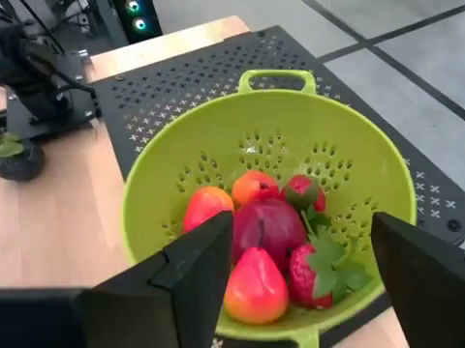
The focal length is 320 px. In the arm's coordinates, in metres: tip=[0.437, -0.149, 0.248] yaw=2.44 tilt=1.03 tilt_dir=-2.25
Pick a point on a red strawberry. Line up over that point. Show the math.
Red strawberry: pixel (302, 275)
Going straight down, the gripper lands at: (302, 280)
Error right in the picture ≈ 0.000 m
Error up in the picture ≈ 0.003 m
Picture right, in the arm's axes = (cos(yaw), sin(yaw)) = (cos(2.44), sin(2.44)) = (-0.764, 0.645)
Picture up, in the arm's axes = (-sin(yaw), cos(yaw)) = (-0.645, -0.764)
Move = error right × picture right + error up × picture up = 0.000 × (-0.764, 0.645) + 0.003 × (-0.645, -0.764) = (-0.002, -0.002) m
Target = tip + move = (0.437, -0.149) + (-0.002, -0.002) = (0.435, -0.151) m
Distance to move = √((-0.002)² + (-0.002)²) = 0.003 m
Lined up already (within 0.02 m)? 0.003 < 0.02, so yes
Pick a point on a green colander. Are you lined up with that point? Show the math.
Green colander: pixel (283, 131)
Going straight down, the gripper lands at: (302, 280)
Error right in the picture ≈ -0.008 m
Error up in the picture ≈ 0.112 m
Picture right, in the arm's axes = (cos(yaw), sin(yaw)) = (cos(2.44), sin(2.44)) = (-0.764, 0.645)
Picture up, in the arm's axes = (-sin(yaw), cos(yaw)) = (-0.645, -0.764)
Move = error right × picture right + error up × picture up = -0.008 × (-0.764, 0.645) + 0.112 × (-0.645, -0.764) = (-0.066, -0.091) m
Target = tip + move = (0.437, -0.149) + (-0.066, -0.091) = (0.371, -0.240) m
Distance to move = √((-0.066)² + (-0.091)²) = 0.112 m
Lined up (within 0.02 m)? 0.112 ≥ 0.02, so no
